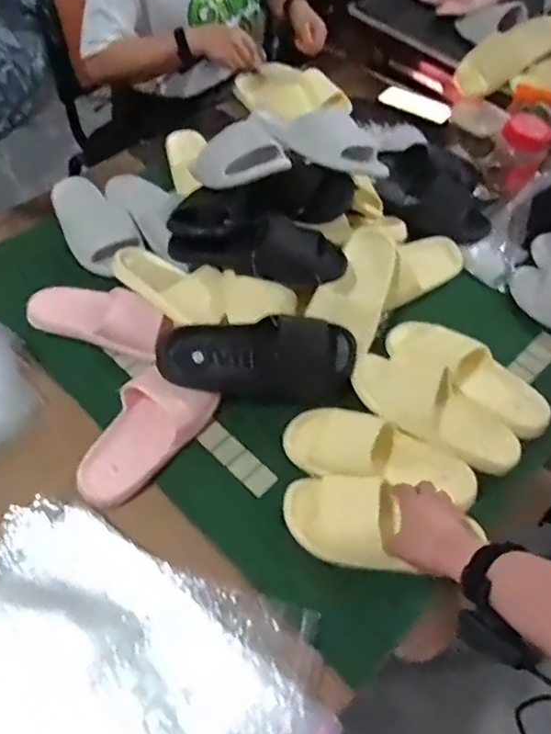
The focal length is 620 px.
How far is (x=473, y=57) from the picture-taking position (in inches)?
53.31

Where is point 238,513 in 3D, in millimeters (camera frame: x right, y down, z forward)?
(-49, 191, 812)

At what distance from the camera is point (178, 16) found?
4.514 feet

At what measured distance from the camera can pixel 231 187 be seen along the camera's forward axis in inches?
36.25

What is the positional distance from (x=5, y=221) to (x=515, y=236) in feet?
3.17

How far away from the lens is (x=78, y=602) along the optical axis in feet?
2.29

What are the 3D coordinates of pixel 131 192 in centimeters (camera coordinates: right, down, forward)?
(-26.4, -32.0, 112.6)

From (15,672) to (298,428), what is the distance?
17.00 inches

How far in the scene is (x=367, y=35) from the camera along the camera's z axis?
5.203 feet

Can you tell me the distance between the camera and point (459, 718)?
1245mm

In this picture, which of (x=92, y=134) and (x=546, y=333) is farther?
(x=92, y=134)

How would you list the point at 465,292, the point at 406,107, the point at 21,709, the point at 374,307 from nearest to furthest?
the point at 21,709, the point at 374,307, the point at 465,292, the point at 406,107

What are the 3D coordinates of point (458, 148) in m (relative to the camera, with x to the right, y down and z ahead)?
(0.397, -0.474, 1.344)

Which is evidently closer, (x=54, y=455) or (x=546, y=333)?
(x=54, y=455)

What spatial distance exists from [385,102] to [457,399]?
0.92m

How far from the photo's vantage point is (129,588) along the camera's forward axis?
2.327 feet

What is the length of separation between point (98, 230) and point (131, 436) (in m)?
0.43

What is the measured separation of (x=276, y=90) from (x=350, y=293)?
63.3 centimetres

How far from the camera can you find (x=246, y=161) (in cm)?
90.3

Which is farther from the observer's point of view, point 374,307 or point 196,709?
point 374,307

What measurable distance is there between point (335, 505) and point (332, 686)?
7.95 inches

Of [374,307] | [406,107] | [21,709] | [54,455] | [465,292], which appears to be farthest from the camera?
[406,107]

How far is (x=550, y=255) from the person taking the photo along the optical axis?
116.3 centimetres
